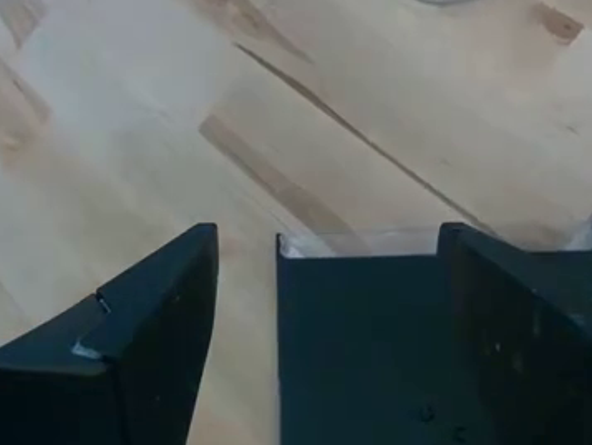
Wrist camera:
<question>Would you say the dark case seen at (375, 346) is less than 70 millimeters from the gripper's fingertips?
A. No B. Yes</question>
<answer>A. No</answer>
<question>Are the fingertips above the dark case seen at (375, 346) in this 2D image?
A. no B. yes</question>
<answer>B. yes</answer>
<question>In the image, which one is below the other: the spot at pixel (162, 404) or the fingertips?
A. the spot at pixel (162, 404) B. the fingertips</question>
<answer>A. the spot at pixel (162, 404)</answer>
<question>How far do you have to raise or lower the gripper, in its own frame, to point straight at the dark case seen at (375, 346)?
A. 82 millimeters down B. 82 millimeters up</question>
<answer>A. 82 millimeters down</answer>
